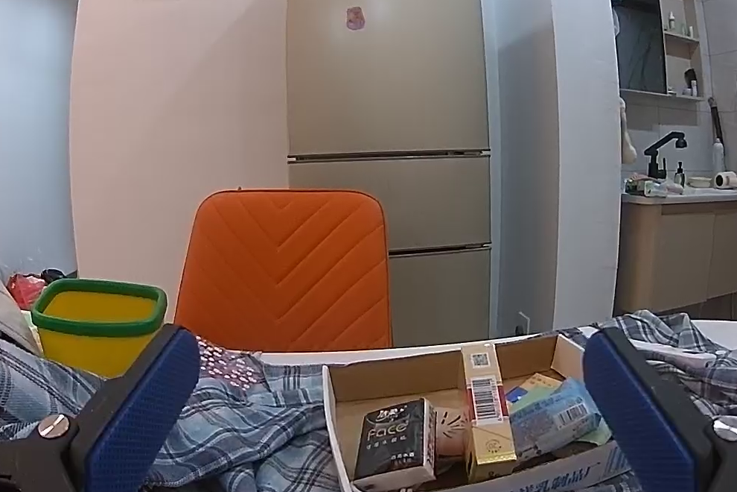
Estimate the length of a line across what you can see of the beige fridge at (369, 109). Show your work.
Physical size ≈ 51.2 cm
Opposite edges: (288, 112), (487, 106)
Size in pixels = √((487 - 288)² + (112 - 106)²) = 199 px
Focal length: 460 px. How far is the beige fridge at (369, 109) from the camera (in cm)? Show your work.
Distance = focal length × physical size / size in pixels = 460 × 51.2 / 199 = 118.4 cm
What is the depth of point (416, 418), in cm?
27.2
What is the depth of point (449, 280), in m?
1.189
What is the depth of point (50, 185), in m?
2.645
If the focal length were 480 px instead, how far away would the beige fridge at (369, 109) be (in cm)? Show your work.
Distance = focal length × physical size / size in pixels = 480 × 51.2 / 199 = 123.5 cm
